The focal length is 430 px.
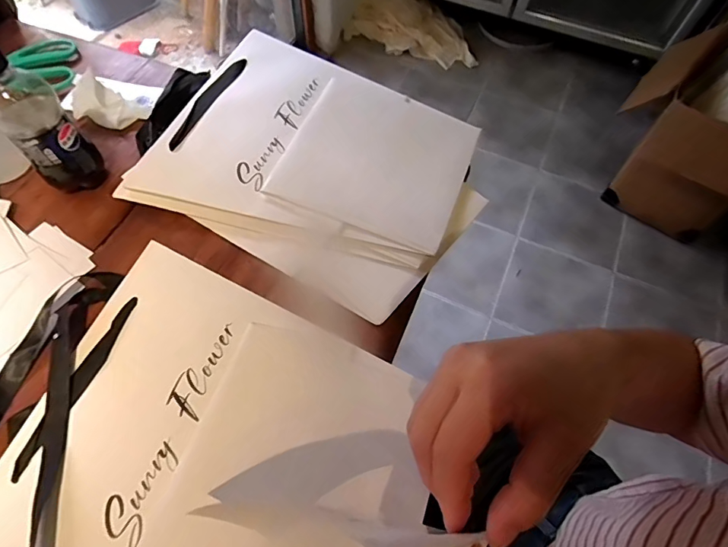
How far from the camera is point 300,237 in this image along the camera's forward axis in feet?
1.48

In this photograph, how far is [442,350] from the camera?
1.20m

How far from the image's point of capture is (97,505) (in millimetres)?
337

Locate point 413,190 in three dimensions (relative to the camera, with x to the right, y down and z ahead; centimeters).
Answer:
(5.6, -9.5, 49.1)

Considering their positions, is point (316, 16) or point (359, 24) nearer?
point (316, 16)

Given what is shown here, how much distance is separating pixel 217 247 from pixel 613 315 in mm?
1252

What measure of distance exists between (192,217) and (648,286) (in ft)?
4.65

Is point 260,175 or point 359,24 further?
point 359,24

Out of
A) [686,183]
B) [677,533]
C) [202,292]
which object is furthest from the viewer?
[686,183]

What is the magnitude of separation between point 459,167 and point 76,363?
0.44m

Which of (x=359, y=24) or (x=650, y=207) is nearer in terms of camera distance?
(x=650, y=207)

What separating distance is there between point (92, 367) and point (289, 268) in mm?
199

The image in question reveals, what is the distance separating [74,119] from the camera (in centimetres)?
53.1

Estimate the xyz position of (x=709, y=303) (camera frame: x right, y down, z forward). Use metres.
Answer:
(1.067, 0.093, 1.330)

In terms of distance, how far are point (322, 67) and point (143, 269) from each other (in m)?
0.35

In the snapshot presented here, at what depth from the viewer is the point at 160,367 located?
0.39 meters

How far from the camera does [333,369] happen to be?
1.318ft

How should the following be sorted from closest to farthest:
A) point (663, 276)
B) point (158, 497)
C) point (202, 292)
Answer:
point (158, 497) → point (202, 292) → point (663, 276)

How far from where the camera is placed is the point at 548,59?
1911mm

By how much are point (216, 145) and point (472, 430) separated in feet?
1.42

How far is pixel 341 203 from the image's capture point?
0.46 m

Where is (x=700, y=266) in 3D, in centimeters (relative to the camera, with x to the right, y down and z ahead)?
(112.4, -2.4, 143.6)

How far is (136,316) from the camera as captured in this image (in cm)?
41.2
